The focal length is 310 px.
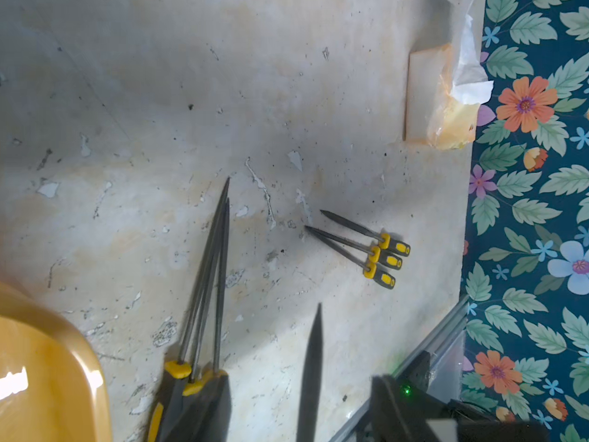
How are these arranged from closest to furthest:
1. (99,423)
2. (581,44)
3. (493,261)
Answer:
(99,423) → (581,44) → (493,261)

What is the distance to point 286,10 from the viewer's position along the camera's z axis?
0.233 metres

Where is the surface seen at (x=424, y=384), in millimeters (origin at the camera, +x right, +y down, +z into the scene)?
(217, 253, 515)

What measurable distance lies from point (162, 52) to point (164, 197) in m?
0.077

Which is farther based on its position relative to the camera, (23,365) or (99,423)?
(23,365)

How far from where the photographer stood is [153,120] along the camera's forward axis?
0.599 ft

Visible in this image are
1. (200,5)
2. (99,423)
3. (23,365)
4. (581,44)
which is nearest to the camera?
(99,423)

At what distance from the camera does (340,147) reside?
299 mm

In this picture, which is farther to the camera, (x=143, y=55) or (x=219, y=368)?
(x=219, y=368)

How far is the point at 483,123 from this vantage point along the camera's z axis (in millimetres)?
581

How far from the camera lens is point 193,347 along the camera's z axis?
0.221 metres

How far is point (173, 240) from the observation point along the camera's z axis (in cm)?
20.0

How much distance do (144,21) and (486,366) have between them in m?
0.814

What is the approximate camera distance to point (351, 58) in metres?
0.291

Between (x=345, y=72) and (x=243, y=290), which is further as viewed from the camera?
(x=345, y=72)

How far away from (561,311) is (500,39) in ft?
1.558

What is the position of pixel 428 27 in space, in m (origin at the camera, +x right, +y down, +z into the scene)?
(0.170, -0.230, 0.383)

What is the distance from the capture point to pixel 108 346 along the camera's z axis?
0.184 metres

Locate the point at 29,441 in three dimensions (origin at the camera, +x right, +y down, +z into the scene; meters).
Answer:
(-0.129, 0.101, 0.163)

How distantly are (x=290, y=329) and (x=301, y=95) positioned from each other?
0.191 meters

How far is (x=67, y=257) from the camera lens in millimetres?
164

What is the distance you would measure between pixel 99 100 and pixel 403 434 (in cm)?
18.6

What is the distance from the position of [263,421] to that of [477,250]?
0.553 m
